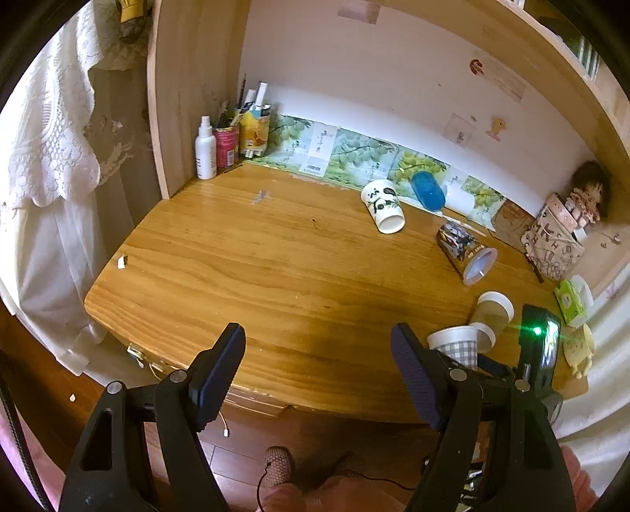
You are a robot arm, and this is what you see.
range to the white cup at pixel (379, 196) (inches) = 16.2
